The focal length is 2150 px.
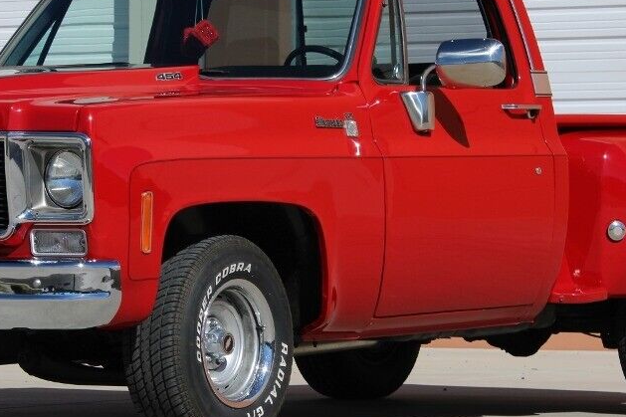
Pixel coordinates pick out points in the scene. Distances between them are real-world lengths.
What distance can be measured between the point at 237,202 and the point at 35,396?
11.4 feet

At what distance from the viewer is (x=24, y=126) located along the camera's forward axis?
7263 mm

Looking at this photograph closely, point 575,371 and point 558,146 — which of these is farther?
point 575,371

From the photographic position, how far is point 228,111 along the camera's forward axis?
7.71 metres

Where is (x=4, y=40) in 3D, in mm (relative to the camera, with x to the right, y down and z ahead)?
(-2589, -1413, 17989)

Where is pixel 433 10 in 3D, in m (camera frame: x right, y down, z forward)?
(0.50, -0.82, 8.97)

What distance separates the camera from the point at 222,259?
7.68 metres

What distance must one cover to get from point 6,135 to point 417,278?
1995 millimetres

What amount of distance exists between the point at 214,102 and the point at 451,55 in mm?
1186

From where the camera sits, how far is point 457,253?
8700mm

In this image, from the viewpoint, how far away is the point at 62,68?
8.82 m

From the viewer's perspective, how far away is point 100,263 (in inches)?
285

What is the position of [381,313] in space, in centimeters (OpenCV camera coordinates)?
(27, 41, 846)

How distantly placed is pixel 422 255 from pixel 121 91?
4.48 feet

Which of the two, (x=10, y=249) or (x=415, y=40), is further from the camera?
(x=415, y=40)

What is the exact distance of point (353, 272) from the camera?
820 cm

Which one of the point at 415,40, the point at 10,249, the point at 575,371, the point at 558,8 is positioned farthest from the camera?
the point at 558,8

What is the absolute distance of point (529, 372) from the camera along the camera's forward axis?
13633mm

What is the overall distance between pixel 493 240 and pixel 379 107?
0.85m

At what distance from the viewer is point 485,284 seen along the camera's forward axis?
29.1ft

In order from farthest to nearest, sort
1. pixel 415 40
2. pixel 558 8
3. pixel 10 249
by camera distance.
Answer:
pixel 558 8 > pixel 415 40 > pixel 10 249

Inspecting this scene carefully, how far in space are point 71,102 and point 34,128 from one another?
0.93 feet

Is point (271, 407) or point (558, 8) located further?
point (558, 8)
